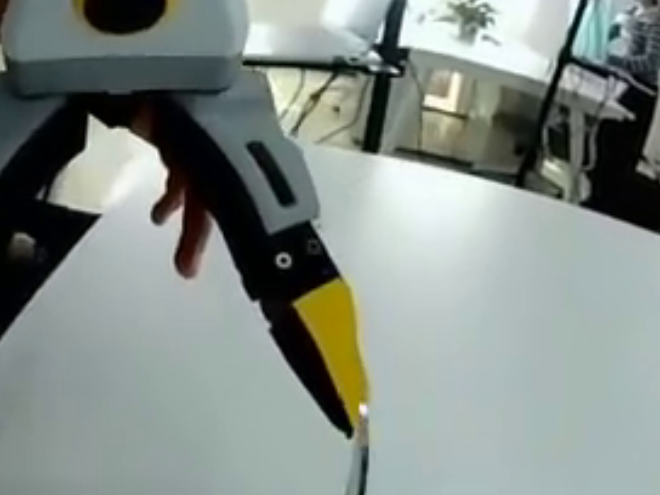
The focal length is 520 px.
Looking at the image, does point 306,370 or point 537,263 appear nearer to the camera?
point 306,370

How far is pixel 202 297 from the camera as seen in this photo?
404 millimetres

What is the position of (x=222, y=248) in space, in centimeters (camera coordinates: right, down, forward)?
(-9.8, -0.1, 46.6)

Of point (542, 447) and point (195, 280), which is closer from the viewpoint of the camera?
point (542, 447)

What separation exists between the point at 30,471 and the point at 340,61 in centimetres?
68.5

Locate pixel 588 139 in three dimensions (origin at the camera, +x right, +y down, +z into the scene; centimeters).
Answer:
(114.5, -55.0, 210.1)

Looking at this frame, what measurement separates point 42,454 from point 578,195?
7.461 feet

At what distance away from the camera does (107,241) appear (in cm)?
45.9

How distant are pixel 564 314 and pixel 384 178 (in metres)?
0.29

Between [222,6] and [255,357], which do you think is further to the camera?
[255,357]

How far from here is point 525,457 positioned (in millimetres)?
306

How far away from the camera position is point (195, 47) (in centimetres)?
14.5

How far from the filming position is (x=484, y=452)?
30.6cm

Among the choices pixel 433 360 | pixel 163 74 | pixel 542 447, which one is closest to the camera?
pixel 163 74

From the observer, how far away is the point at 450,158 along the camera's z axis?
2837mm

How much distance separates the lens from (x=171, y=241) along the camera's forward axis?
468mm

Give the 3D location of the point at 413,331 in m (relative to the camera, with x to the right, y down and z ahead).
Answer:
(0.067, 0.066, 0.403)

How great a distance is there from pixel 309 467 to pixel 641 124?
7.482ft

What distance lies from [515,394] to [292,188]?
27.3 centimetres

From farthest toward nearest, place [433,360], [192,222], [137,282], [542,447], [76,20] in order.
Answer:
1. [137,282]
2. [433,360]
3. [542,447]
4. [192,222]
5. [76,20]

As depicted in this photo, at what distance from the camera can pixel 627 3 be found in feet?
4.99

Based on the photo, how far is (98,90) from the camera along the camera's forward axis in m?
0.15

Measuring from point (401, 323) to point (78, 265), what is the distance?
28.6cm
